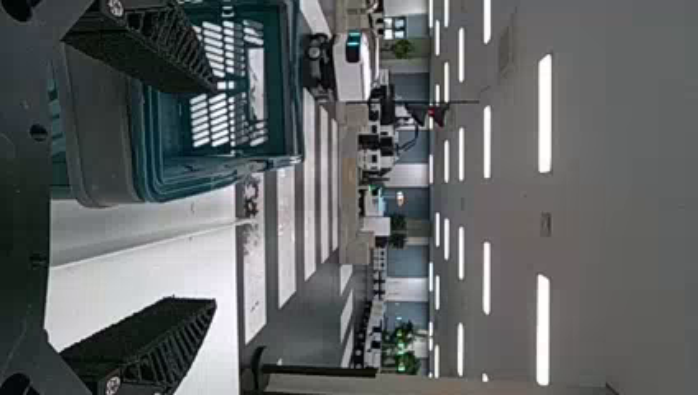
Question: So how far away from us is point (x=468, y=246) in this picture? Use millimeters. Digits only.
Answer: 7745

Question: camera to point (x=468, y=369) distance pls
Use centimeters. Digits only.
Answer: 757.0

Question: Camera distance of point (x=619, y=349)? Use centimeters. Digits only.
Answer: 262.5

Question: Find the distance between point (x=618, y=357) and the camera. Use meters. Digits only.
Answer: 2.653

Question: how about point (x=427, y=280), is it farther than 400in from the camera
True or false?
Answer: True.

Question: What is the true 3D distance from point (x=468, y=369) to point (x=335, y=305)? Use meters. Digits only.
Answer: 3.600

